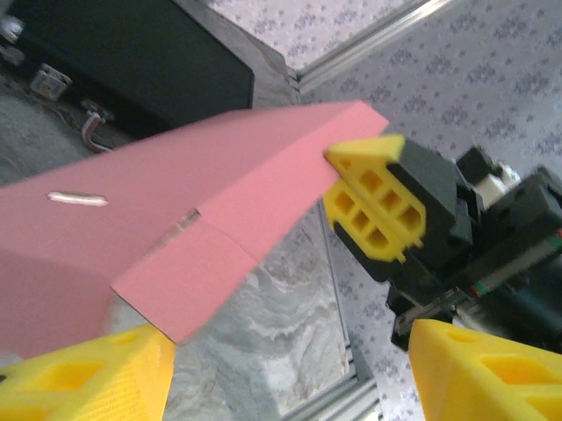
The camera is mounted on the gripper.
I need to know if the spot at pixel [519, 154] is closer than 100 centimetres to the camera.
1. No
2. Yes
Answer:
2.
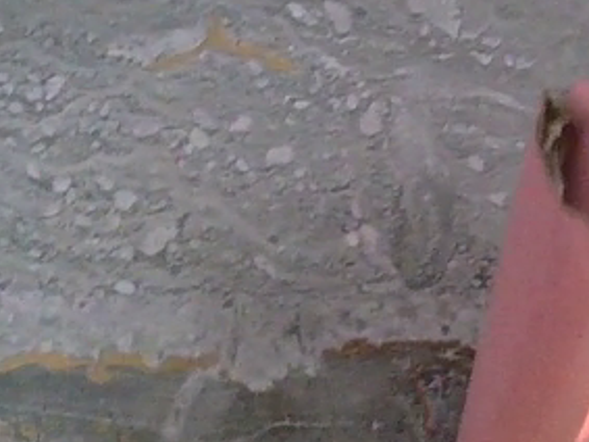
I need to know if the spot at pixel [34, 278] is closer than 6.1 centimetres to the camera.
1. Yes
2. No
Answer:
2.
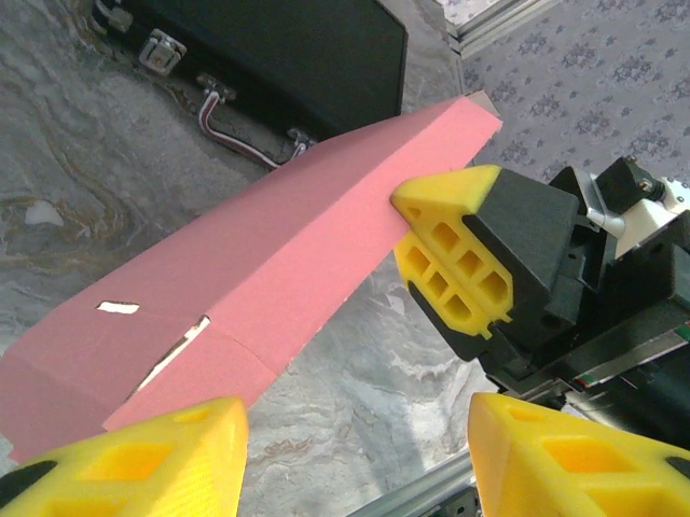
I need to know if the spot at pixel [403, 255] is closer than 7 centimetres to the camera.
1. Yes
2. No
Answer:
2.
